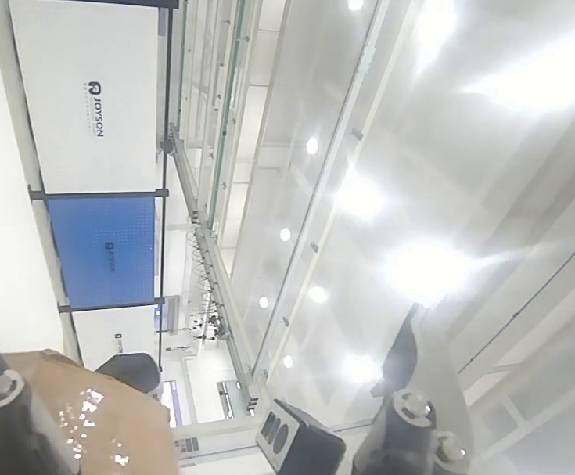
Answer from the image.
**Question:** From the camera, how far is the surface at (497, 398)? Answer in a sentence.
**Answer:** The depth is 19.9 feet.

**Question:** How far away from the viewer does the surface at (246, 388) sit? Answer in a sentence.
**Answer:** It's about 22.3 feet away.

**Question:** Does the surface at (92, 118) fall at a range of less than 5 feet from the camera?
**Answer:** No.

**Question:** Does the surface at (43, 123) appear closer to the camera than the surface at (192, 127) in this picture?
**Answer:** Yes.

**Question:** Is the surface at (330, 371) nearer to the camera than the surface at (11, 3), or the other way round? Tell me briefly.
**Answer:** Closer: the surface at (11, 3)

